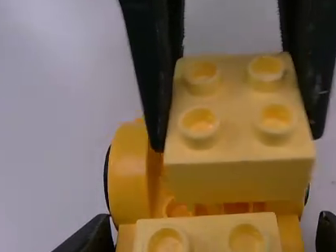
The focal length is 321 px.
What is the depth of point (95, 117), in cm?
14.1
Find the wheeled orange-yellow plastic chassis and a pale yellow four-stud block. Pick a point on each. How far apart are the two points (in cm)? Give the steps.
Wheeled orange-yellow plastic chassis: at (291, 239), depth ≈ 8.3 cm
Pale yellow four-stud block: at (241, 119), depth ≈ 7.5 cm
Offset across the image ≈ 3.4 cm
Depth offset = 8.3 − 7.5 = 0.8 cm
Total distance = √(offset across the image² + depth offset²) = √(3.4² + 0.8²) = 3.5 cm
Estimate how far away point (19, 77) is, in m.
0.16
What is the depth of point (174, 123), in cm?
7.6
